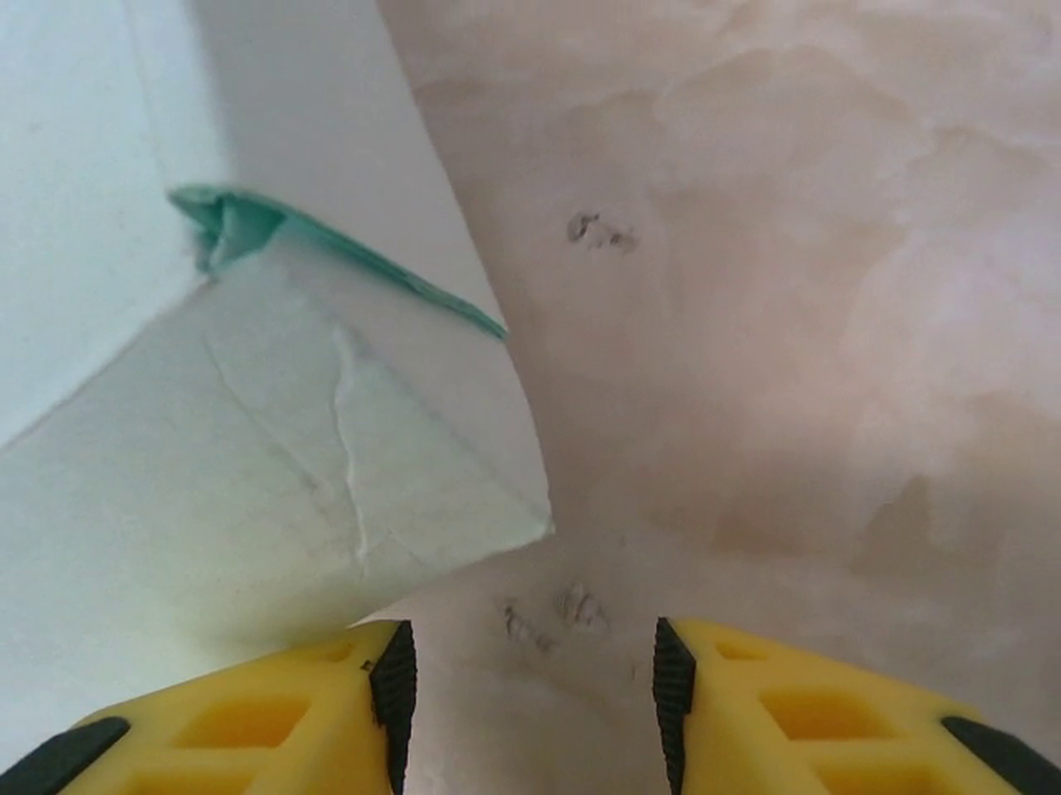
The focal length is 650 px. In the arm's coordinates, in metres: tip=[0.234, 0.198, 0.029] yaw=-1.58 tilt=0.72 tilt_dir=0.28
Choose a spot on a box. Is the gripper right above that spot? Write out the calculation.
Box: at (300, 466)
Going straight down, the gripper lands at: (563, 634)
Offset right in the picture ≈ -0.014 m
Offset up in the picture ≈ 0.022 m
Picture right, in the arm's axes = (cos(yaw), sin(yaw)) = (cos(-1.58), sin(-1.58)) = (-0.009, -1.000)
Picture up, in the arm's axes = (-sin(yaw), cos(yaw)) = (1.000, -0.009)
Move = offset right · picture right + offset up · picture up = -0.014 · (-0.009, -1.000) + 0.022 · (1.000, -0.009) = (0.022, 0.014) m
Goal = tip + move = (0.234, 0.198) + (0.022, 0.014) = (0.256, 0.212) m
Length of the move = √(0.022² + 0.014²) = 0.026 m
Lined up (within 0.02 m)? 0.026 ≥ 0.02, so no
